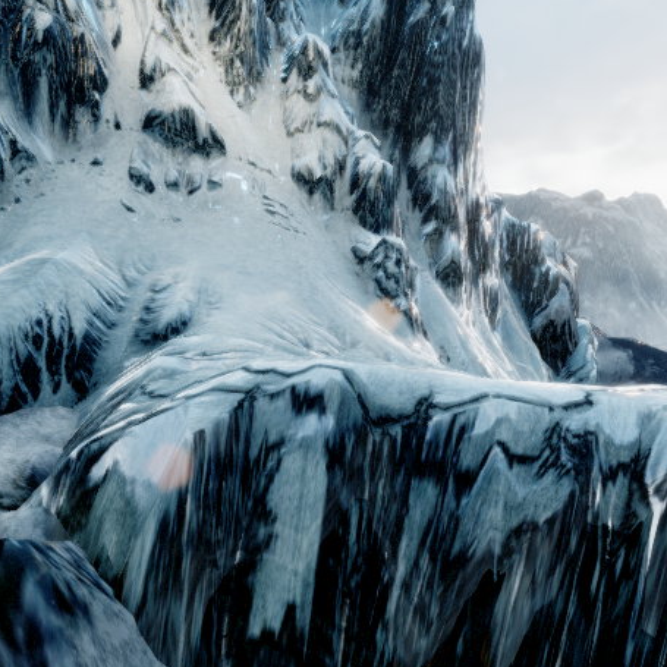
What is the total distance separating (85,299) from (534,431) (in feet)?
7.57

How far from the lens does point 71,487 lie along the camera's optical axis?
1328 mm

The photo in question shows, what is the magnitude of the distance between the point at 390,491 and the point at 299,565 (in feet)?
1.11

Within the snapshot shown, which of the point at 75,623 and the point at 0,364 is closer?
the point at 75,623

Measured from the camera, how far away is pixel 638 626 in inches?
55.0

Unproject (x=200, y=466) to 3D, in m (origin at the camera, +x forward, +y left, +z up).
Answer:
(1.11, 0.33, -0.33)

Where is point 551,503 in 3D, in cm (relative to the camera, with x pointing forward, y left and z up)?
(136, -62, -49)

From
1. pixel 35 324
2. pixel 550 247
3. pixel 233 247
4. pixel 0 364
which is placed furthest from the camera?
pixel 550 247

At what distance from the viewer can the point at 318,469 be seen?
1.30 meters

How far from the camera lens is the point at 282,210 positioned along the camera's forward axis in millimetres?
4881

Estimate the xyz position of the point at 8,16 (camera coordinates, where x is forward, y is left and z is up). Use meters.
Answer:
(3.90, 2.68, 2.57)

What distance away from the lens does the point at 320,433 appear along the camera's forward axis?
130 centimetres

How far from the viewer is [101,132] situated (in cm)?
424

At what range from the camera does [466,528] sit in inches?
55.2

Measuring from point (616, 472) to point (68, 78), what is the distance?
4922 millimetres

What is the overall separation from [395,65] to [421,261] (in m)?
3.39

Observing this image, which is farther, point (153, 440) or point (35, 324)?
point (35, 324)

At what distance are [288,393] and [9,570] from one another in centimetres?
75

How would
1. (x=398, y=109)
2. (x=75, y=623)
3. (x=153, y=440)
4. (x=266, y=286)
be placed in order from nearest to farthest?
(x=75, y=623) → (x=153, y=440) → (x=266, y=286) → (x=398, y=109)

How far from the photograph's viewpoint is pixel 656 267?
80384 millimetres

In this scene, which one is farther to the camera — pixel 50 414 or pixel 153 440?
pixel 50 414

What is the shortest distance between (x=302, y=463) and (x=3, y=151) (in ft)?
11.9

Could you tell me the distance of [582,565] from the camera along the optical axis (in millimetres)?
1372
